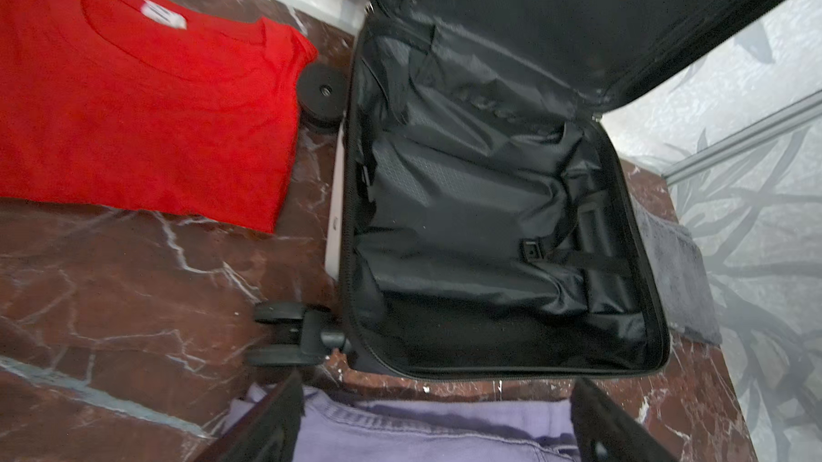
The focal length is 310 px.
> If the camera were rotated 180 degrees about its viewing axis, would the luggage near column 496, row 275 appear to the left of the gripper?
yes
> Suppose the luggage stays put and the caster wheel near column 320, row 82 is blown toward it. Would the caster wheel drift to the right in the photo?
yes
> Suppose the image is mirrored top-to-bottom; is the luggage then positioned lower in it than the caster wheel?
no
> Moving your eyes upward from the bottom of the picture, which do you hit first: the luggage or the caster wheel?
the luggage
